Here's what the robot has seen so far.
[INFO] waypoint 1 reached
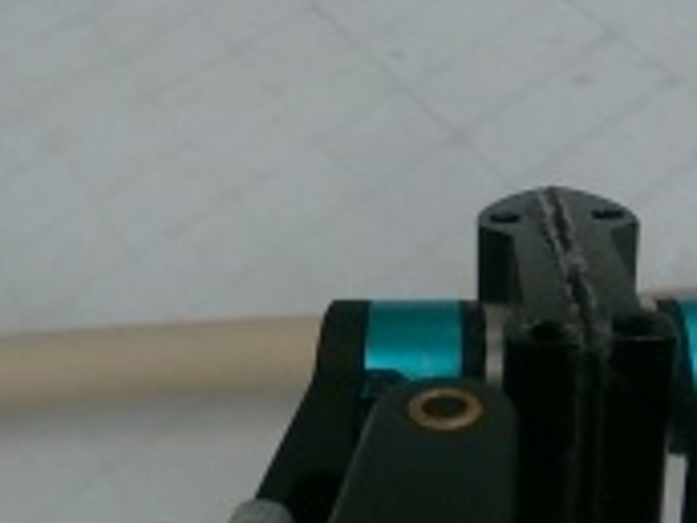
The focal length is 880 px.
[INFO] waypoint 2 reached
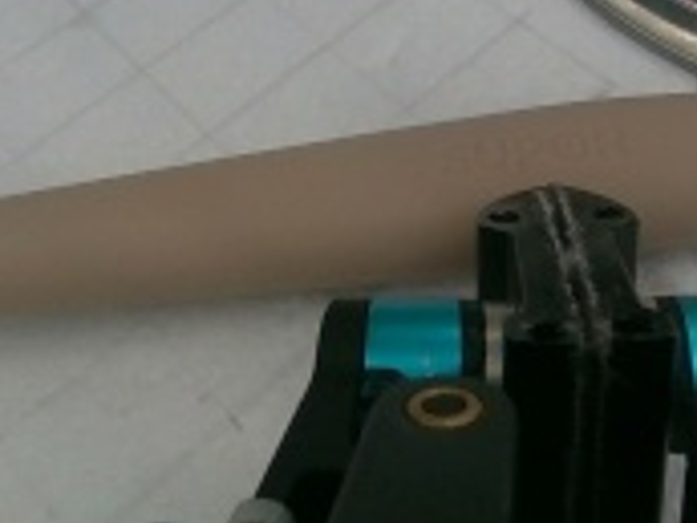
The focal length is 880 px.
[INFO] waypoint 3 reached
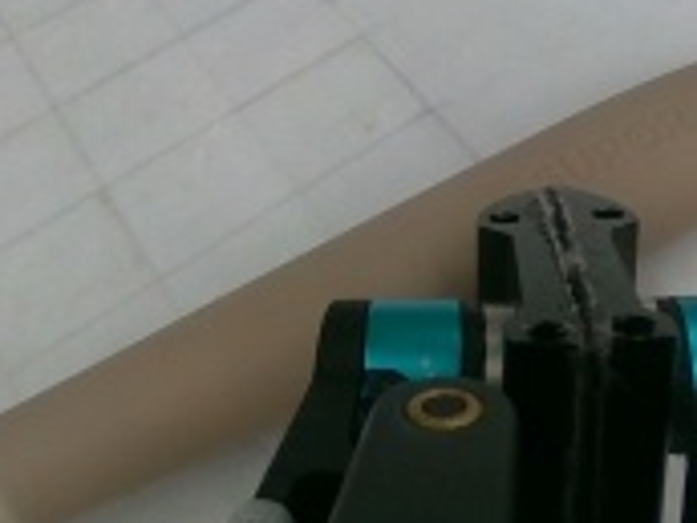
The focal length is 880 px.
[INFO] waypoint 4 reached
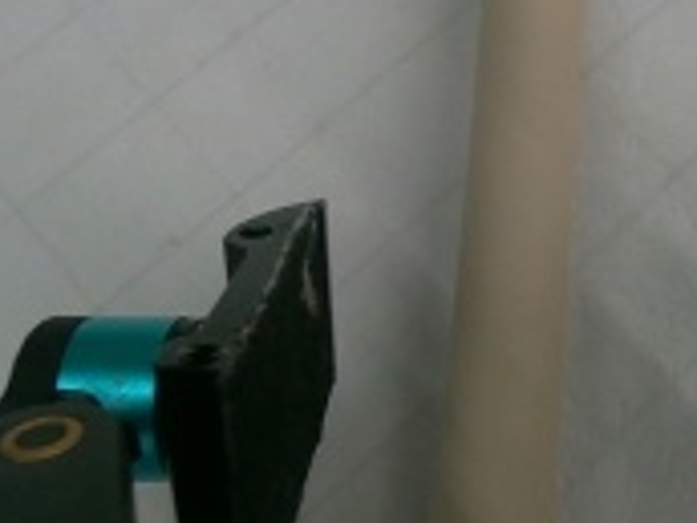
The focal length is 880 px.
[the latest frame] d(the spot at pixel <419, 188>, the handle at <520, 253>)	2.3 cm.
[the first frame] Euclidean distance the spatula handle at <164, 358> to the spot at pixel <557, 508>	11.3 cm.
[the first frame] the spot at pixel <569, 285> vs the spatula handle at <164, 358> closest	The spot at pixel <569, 285>.
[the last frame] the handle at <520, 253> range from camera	10.5 cm.
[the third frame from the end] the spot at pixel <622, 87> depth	12.7 cm.
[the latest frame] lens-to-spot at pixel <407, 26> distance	12.9 cm.
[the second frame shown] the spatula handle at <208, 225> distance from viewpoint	10.3 cm.
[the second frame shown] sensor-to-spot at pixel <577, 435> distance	7.0 cm.
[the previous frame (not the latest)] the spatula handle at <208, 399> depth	10.2 cm.
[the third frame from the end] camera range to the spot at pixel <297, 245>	9.9 cm.
